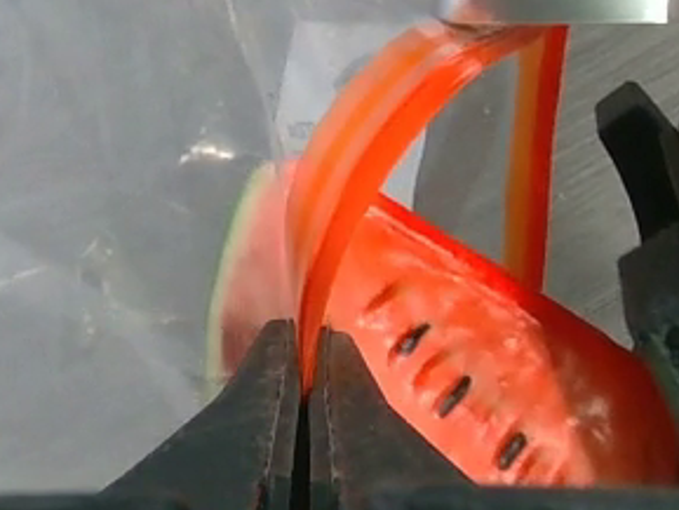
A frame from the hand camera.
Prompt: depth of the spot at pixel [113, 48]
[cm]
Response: 33.6

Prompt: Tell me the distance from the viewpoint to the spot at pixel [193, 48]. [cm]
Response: 33.8

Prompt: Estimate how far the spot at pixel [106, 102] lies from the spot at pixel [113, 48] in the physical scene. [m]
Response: 0.021

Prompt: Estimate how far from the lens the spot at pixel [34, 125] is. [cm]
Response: 32.8

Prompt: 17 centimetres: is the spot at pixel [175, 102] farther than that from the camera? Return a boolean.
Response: true

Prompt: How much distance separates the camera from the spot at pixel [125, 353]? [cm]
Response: 32.3

